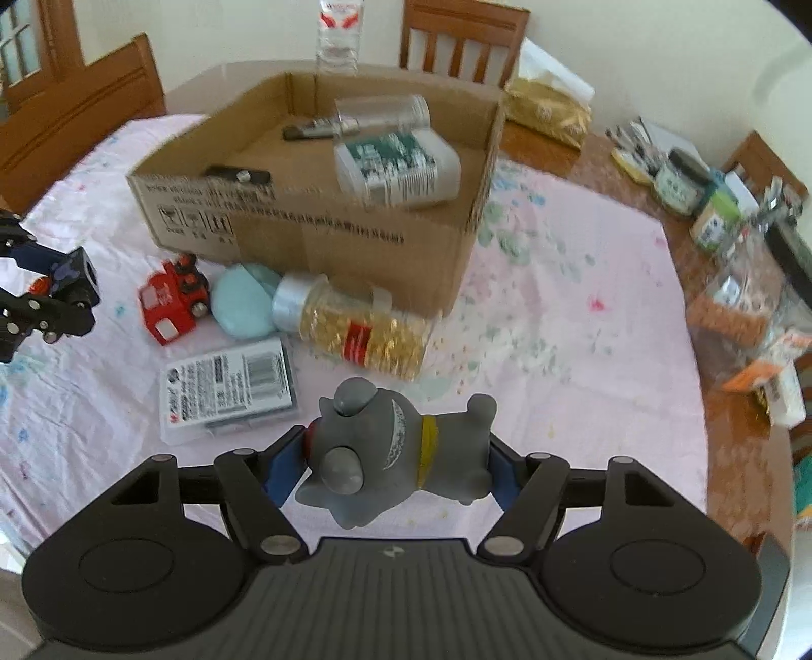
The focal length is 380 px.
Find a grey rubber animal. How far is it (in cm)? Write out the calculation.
Pixel: (370, 450)
Edges: (305, 446), (488, 471)
Apparent size = sqrt((488 - 305)^2 + (471 - 446)^2) = 185 px
Actual size ≈ 6.1 cm
Distance = focal length * actual size / apparent size = 380 * 6.1 / 185 = 12.5 cm
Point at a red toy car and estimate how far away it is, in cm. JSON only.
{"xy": [173, 299], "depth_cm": 21.2}
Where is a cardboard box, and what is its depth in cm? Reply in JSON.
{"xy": [300, 223], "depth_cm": 20.8}
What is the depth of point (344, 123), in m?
0.307
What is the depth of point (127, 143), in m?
0.366
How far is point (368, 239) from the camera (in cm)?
20.5
